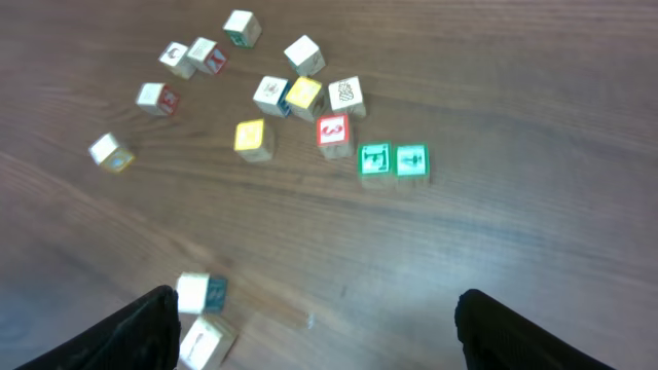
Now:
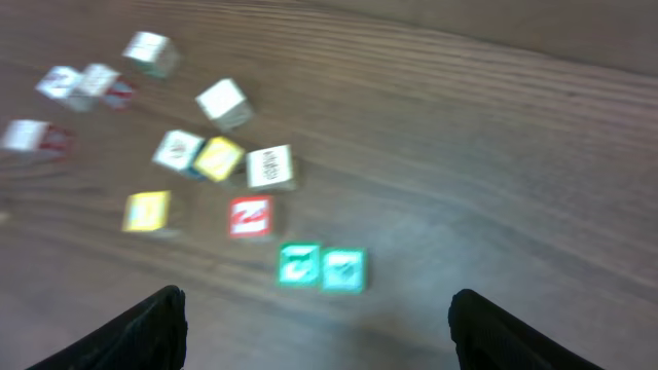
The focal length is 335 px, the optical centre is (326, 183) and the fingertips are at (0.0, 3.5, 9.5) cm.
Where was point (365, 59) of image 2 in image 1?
[415, 14]
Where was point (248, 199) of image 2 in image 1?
[330, 117]
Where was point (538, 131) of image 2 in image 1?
[569, 50]
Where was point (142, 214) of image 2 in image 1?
[245, 137]
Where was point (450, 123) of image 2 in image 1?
[491, 54]
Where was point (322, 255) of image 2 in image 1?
[393, 149]
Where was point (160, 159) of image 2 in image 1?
[258, 98]
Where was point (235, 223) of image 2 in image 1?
[322, 136]
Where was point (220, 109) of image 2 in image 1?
[301, 58]
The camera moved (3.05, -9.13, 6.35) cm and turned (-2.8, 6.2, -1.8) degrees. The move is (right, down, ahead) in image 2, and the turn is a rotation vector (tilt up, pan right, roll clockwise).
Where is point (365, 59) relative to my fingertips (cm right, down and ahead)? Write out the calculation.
In image 1: (415, 14)
Lens distortion: small
Without the rotation = (415, 14) rotated by (2.8, -6.2, 1.8) degrees = (384, 0)
Shift in y = 0 - 59 = -59 px
Pixels from centre = 0 - 183 = -183 px
Depth = (focal length × move down - pixels from centre × move ahead) / shift = (335 × (-9.13) - (-183) × 6.35) / (-59) = (-3058.55 - (-1162.05)) / (-59) = -1896.5 / (-59) = 32.1 cm
Right of the camera = (x - centre x) × depth / focal length = (365 - 326) × 32.1 / 335 = 3.7 cm
Down from the camera = (y - centre y) × depth / focal length = (59 - 183) × 32.1 / 335 = -11.9 cm
Offset = (right, down, depth) - fingertips = (3.7, -11.9, 32.1) - (0.0, 3.5, 9.5) = (3.7, -15.4, 22.6) cm
Would the fingertips close on that exact spot? no
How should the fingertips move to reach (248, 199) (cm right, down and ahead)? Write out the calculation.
In image 1: (330, 117)
Lens distortion: small
Without the rotation = (330, 117) rotated by (2.8, -6.2, 1.8) degrees = (296, 99)
Shift in y = 99 - 199 = -100 px
Pixels from centre = 99 - 183 = -84 px
Depth = (focal length × move down - pixels from centre × move ahead) / shift = (335 × (-9.13) - (-84) × 6.35) / (-100) = (-3058.55 - (-533.4)) / (-100) = -2525.15 / (-100) = 25.3 cm
Right of the camera = (x - centre x) × depth / focal length = (248 - 326) × 25.3 / 335 = -5.9 cm
Down from the camera = (y - centre y) × depth / focal length = (199 - 183) × 25.3 / 335 = 1.2 cm
Offset = (right, down, depth) - fingertips = (-5.9, 1.2, 25.3) - (0.0, 3.5, 9.5) = (-5.9, -2.3, 15.8) cm
Would the fingertips close on that exact spot? no
